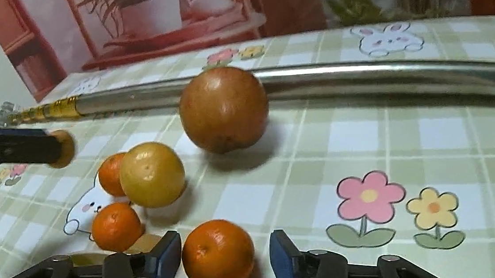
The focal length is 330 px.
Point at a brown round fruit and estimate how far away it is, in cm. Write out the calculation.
Location: (224, 101)
Edge pixels: (181, 120), (267, 98)
Size in the image = √((267 − 181)² + (120 − 98)²) = 89 px
Physical size ≈ 6.5 cm
Distance from the camera = focal length × physical size ÷ size in the image = 330 × 6.5 ÷ 89 = 24.1 cm
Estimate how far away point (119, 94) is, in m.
0.364
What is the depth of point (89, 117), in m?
0.411
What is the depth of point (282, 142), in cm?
24.6
